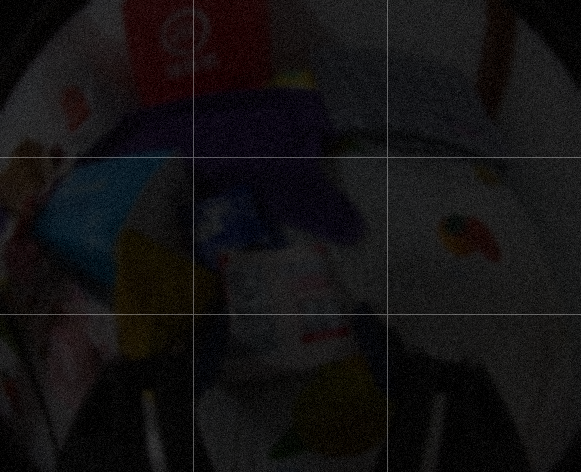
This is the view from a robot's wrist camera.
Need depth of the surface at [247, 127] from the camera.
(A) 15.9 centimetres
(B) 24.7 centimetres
(B) 24.7 centimetres
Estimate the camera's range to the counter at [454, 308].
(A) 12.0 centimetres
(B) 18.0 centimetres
(A) 12.0 centimetres
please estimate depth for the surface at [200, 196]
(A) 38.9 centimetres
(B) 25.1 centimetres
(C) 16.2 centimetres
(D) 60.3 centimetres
(C) 16.2 centimetres
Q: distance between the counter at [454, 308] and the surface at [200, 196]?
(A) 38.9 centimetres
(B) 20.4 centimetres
(B) 20.4 centimetres
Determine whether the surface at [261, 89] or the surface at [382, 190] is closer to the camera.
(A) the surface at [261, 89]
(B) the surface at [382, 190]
(B) the surface at [382, 190]
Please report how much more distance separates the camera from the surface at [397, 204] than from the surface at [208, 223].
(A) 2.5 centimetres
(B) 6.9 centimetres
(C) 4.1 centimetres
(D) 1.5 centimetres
(C) 4.1 centimetres
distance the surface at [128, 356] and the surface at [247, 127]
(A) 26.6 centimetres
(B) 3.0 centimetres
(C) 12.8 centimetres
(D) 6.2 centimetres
(A) 26.6 centimetres
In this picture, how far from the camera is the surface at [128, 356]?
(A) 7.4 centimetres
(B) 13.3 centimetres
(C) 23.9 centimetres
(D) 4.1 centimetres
(A) 7.4 centimetres
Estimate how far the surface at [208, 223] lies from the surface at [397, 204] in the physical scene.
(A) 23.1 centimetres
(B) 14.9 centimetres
(B) 14.9 centimetres
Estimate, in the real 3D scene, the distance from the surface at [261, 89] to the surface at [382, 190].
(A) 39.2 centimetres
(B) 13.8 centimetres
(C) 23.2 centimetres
(C) 23.2 centimetres
